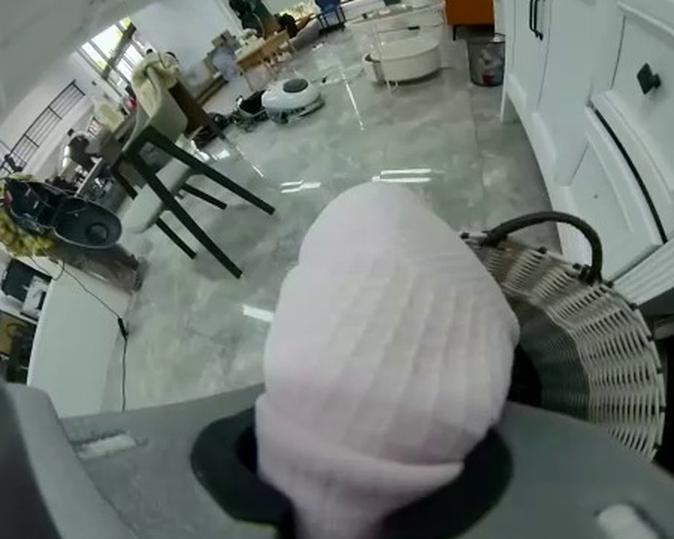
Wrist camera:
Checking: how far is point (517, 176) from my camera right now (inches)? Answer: 26.0 in
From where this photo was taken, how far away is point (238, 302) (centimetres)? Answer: 93.6 cm
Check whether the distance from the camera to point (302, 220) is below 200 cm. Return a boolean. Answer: True
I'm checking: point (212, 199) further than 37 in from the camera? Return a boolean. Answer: True
